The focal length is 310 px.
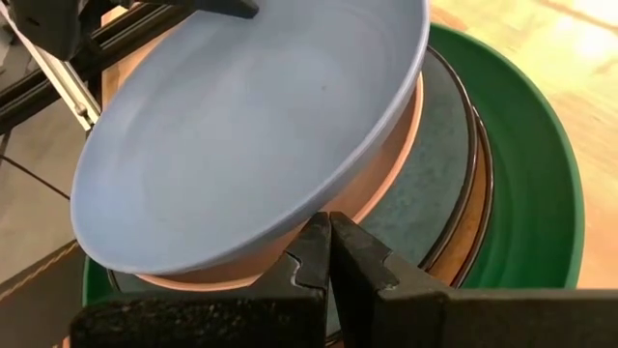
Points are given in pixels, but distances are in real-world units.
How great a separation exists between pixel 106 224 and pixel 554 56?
0.890 ft

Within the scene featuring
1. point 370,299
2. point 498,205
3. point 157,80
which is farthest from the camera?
point 157,80

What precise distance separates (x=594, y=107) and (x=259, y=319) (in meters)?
0.21

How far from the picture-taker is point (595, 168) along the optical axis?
5.95 inches

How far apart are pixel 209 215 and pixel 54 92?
377 millimetres

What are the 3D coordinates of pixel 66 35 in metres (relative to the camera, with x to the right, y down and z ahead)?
(-0.116, -0.066, 0.150)

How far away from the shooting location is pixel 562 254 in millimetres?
116

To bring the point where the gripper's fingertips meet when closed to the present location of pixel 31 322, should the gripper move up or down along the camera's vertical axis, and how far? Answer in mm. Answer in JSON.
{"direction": "down", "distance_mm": 627}

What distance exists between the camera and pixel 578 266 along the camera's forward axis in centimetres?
11.1

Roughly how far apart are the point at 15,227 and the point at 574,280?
7.708 feet

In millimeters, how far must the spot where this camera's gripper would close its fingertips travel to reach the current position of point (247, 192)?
63

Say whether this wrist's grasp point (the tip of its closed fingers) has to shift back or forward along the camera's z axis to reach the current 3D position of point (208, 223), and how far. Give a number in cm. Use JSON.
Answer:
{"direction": "forward", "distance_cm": 4.3}

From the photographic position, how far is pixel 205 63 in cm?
21.0

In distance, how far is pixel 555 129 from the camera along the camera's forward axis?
0.13 metres

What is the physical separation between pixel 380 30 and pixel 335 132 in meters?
0.06

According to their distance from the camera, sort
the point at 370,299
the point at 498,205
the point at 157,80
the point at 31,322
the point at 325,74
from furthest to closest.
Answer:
the point at 31,322 → the point at 157,80 → the point at 325,74 → the point at 498,205 → the point at 370,299

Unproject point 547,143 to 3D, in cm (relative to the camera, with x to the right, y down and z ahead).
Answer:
(10.5, -1.3, 13.5)

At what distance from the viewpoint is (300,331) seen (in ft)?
0.12

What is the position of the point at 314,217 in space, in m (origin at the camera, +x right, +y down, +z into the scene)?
(0.002, 0.014, 0.098)

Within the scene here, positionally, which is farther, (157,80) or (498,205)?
(157,80)

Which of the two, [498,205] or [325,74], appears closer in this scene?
[498,205]

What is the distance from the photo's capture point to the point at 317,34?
18.1cm

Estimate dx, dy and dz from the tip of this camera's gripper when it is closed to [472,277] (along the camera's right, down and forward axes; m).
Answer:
(0.062, 0.028, 0.029)

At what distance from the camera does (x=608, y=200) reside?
14.2cm

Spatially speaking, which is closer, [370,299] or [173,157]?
[370,299]

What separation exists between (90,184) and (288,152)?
11.0 centimetres

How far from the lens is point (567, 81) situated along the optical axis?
0.589 ft
